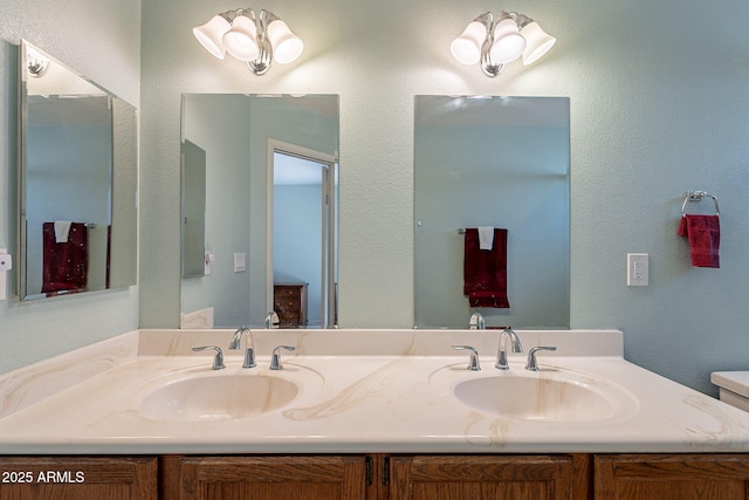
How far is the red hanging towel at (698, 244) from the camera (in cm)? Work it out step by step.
Edges: (698, 214), (698, 267)
Physical span ≈ 19.2 cm
Apparent span = 267 - 214 = 53 px
Focal length ≈ 380 px
Distance = focal length · physical span / apparent span = 380 · 19.2 / 53 = 137.7 cm
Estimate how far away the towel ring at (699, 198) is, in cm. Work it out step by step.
Edges: (680, 209), (719, 209)
Physical span ≈ 14.7 cm
Apparent span = 719 - 680 = 39 px
Distance = focal length · physical span / apparent span = 380 · 14.7 / 39 = 143.2 cm
